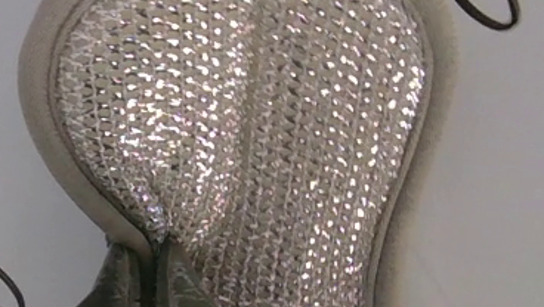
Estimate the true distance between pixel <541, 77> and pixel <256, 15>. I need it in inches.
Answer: 3.0 in
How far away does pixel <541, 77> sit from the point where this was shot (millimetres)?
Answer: 167 mm
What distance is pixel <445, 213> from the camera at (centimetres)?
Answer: 16.5 cm
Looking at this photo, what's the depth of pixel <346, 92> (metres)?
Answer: 0.142 m
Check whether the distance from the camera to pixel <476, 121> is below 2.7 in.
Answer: no
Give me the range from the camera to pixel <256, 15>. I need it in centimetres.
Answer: 13.2 cm
